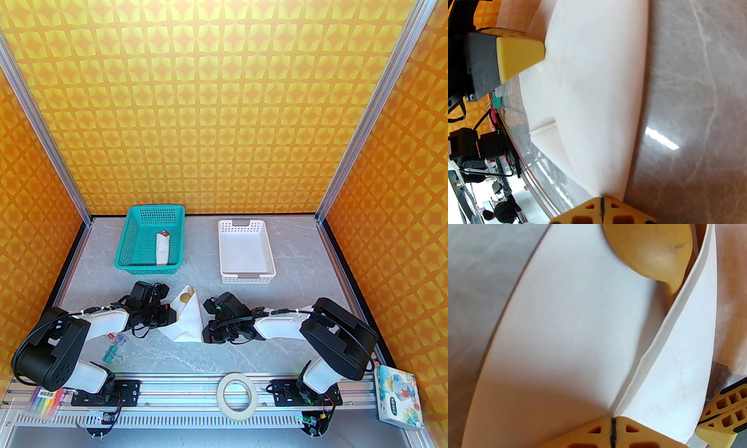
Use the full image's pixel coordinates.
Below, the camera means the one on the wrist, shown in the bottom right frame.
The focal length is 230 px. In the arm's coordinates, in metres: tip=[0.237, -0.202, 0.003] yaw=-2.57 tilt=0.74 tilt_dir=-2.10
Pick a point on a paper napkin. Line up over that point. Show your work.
Paper napkin: pixel (565, 340)
Spot straight below the gripper: (594, 412)
Offset right in the image ≈ -0.016 m
Offset up in the image ≈ 0.039 m
Image right, in the arm's axes = (cos(yaw), sin(yaw)) = (cos(-2.57), sin(-2.57)) = (-0.841, -0.541)
Image up, in the arm's axes = (-sin(yaw), cos(yaw)) = (0.541, -0.841)
Move = offset right × image right + offset up × image up = -0.016 × (-0.841, -0.541) + 0.039 × (0.541, -0.841) = (0.035, -0.024) m
Target = tip + move = (0.237, -0.202) + (0.035, -0.024) = (0.272, -0.226) m
Distance to move = √(0.035² + (-0.024)²) = 0.042 m
Lined up before moving (within 0.02 m)? 0.042 ≥ 0.02, so no
